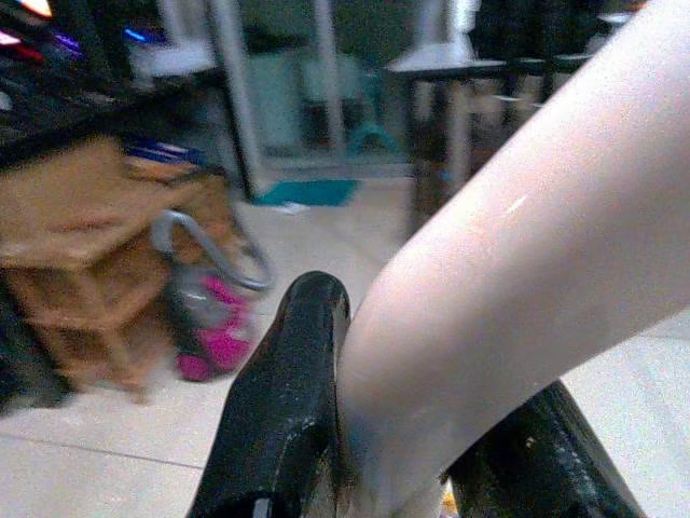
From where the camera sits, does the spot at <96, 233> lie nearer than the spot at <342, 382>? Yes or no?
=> No.
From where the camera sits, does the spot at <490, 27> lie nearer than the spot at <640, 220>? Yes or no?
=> No.
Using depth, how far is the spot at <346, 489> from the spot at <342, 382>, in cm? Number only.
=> 2.0
